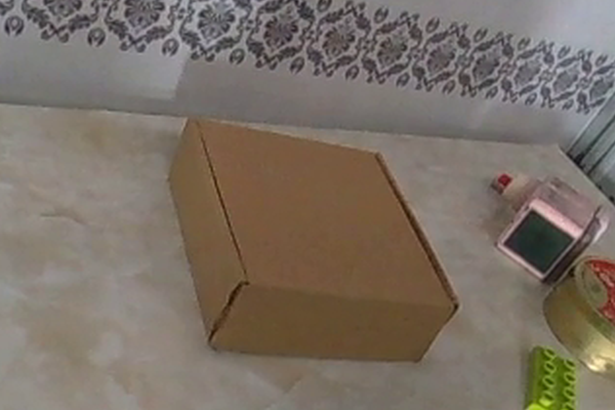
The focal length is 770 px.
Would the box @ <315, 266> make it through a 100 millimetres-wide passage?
no
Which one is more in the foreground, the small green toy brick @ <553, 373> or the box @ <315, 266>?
box
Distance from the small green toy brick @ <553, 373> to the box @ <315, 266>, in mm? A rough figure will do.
206
